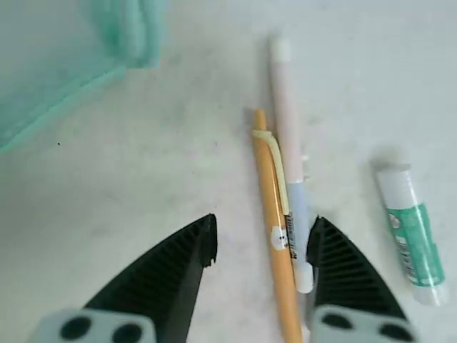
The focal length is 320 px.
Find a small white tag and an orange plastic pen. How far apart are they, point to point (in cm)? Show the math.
Small white tag: pixel (280, 242), depth ≈ 18.0 cm
Orange plastic pen: pixel (281, 264), depth ≈ 18.0 cm
Difference in the image plane ≈ 1.2 cm
Depth difference = 18.0 - 18.0 = 0.0 cm
Total distance = sqrt(difference in the image plane^2 + depth difference^2) = sqrt(1.2^2 + 0.0^2) = 1.2 cm
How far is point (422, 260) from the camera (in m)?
0.183
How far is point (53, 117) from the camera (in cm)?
17.0
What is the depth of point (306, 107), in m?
0.189
